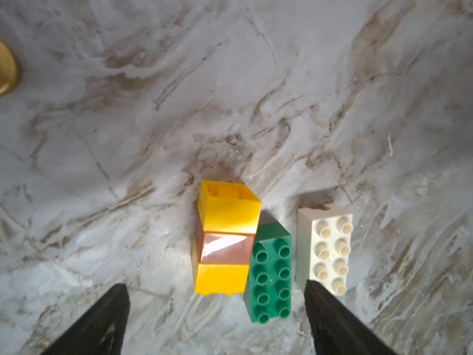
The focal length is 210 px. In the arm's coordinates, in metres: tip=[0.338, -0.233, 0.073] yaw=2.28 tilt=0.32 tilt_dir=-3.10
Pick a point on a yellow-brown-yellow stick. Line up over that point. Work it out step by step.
Yellow-brown-yellow stick: at (225, 237)
Spot straight below the gripper: (205, 252)
Offset right in the image ≈ 0.011 m
Offset up in the image ≈ 0.008 m
Image right, in the arm's axes = (cos(yaw), sin(yaw)) = (cos(2.28), sin(2.28)) = (-0.651, 0.759)
Image up, in the arm's axes = (-sin(yaw), cos(yaw)) = (-0.759, -0.651)
Move = offset right × image right + offset up × image up = 0.011 × (-0.651, 0.759) + 0.008 × (-0.759, -0.651) = (-0.013, 0.003) m
New position = tip + move = (0.338, -0.233) + (-0.013, 0.003) = (0.325, -0.230) m
Length of the move = √((-0.013)² + 0.003²) = 0.013 m
Lined up before the move (within 0.02 m)? 0.013 < 0.02, so yes
